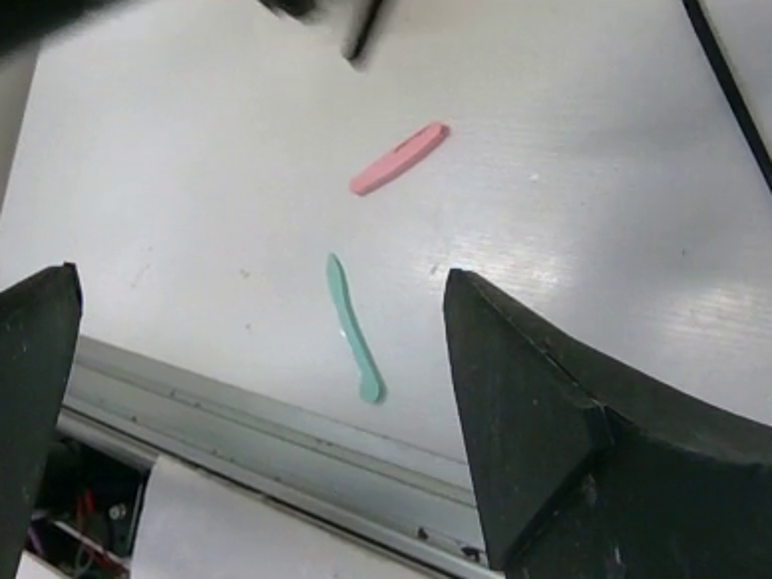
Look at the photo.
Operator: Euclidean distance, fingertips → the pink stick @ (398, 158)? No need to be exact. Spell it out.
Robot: fifteen inches
